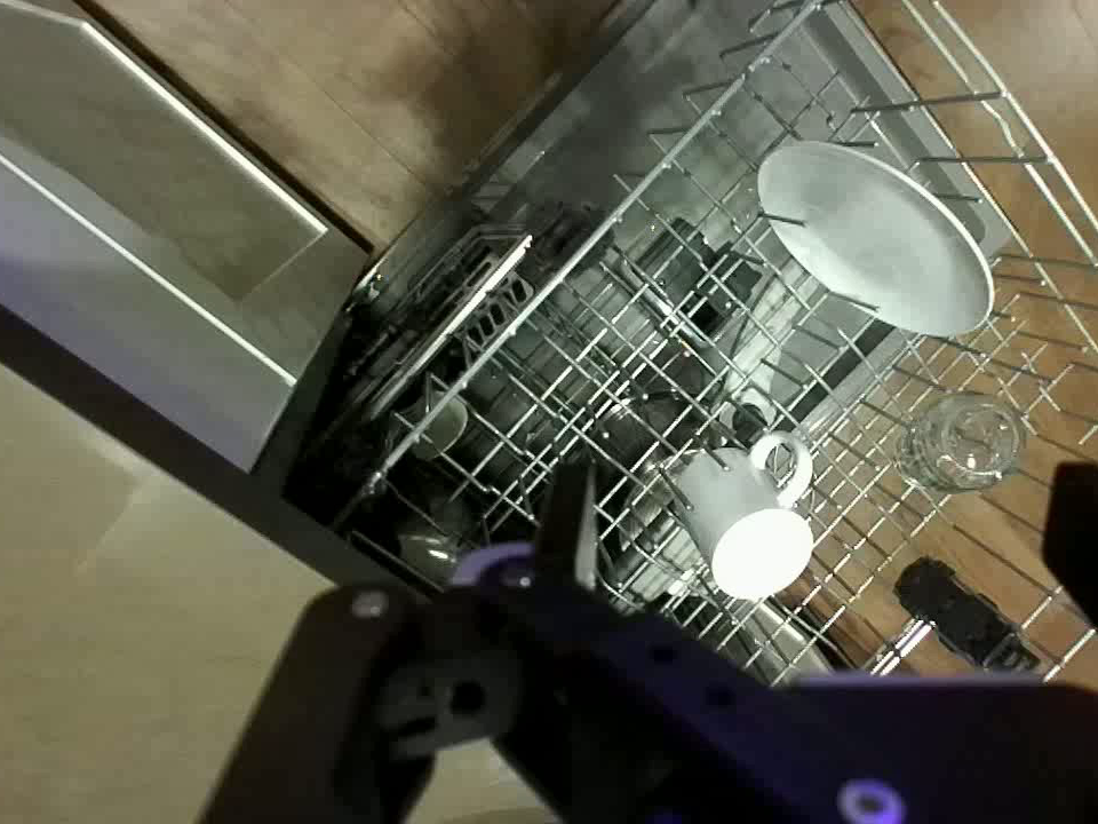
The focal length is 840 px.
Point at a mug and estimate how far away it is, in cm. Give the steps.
Pixel: (747, 530)
Edge pixels: (734, 447), (776, 591)
Size in pixels = √((776 − 734)² + (591 − 447)²) = 150 px
True size ≈ 12.1 cm
Depth = focal length × true size ÷ size in pixels = 840 × 12.1 ÷ 150 = 67.8 cm
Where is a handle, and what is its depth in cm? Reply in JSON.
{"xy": [778, 438], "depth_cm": 67.7}
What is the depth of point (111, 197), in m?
0.545
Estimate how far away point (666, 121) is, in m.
1.007
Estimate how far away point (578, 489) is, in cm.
14.6
